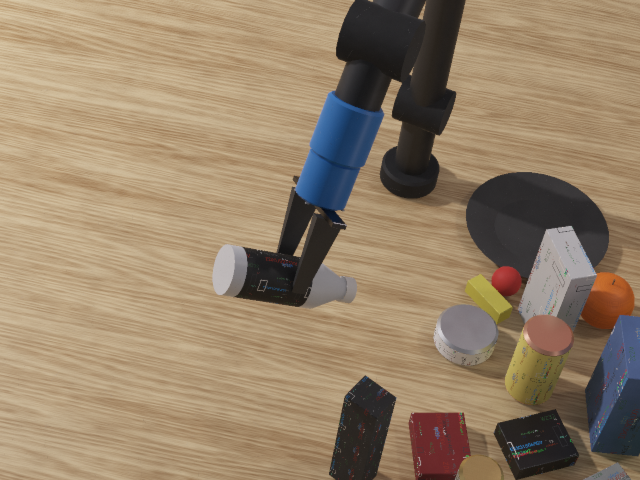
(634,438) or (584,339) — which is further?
(584,339)

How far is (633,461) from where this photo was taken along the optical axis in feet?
5.327

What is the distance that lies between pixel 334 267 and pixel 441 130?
251 millimetres

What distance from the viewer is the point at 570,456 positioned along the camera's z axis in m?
1.587

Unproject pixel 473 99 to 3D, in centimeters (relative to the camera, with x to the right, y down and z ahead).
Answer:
(25.3, -23.2, 205.0)

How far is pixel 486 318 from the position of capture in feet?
5.609

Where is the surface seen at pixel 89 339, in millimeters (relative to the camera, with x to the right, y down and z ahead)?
(-309, 133, 1665)

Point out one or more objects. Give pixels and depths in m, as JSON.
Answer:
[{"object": "ball", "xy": [506, 281], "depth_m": 1.753}, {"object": "box", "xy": [558, 278], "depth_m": 1.621}]

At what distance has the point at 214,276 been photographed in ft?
4.505

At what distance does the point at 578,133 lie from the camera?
79.58 inches

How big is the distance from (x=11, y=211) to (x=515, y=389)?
0.759m

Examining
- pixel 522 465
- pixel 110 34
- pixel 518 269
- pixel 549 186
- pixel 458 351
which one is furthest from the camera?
pixel 110 34

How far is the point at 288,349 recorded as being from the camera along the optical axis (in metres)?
1.686

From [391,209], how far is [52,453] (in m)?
0.630

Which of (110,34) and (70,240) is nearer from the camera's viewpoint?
(70,240)

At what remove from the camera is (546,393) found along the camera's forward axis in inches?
64.80

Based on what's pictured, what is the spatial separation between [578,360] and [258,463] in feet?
1.562

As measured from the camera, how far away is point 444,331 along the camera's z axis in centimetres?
168.8
